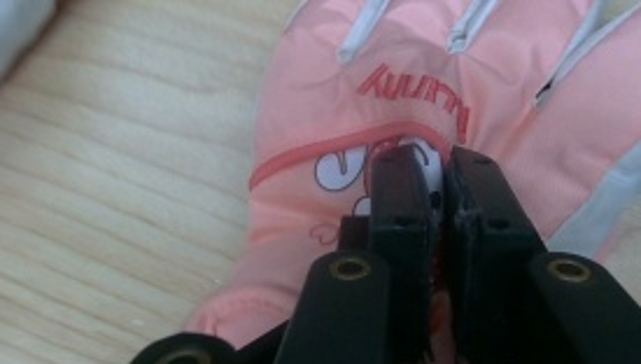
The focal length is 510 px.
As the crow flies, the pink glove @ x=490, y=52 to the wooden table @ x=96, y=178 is 0.113 metres.
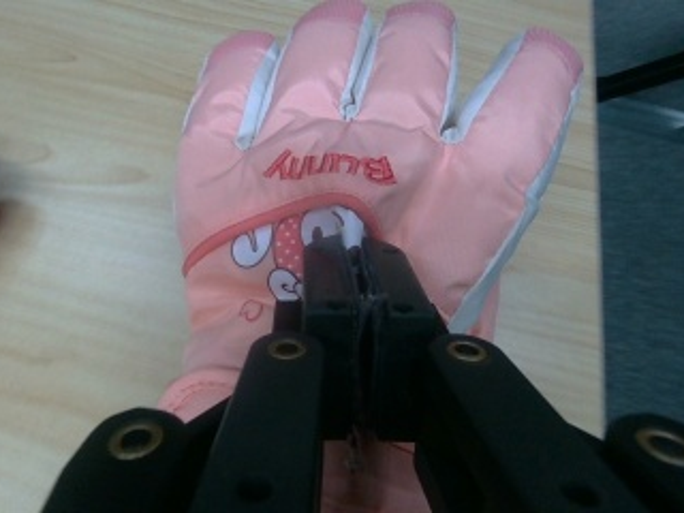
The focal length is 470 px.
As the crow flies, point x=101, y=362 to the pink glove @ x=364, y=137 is 0.138 metres.
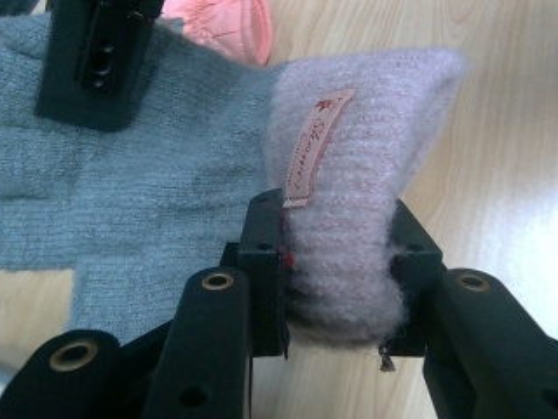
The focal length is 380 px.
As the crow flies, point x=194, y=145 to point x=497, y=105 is 0.217 metres.
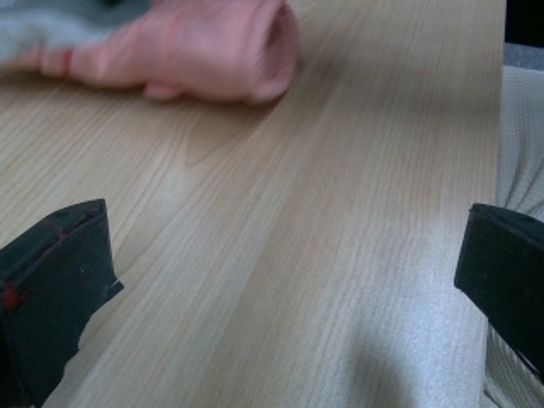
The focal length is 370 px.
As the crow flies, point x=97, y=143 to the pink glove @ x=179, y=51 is 0.059 metres.
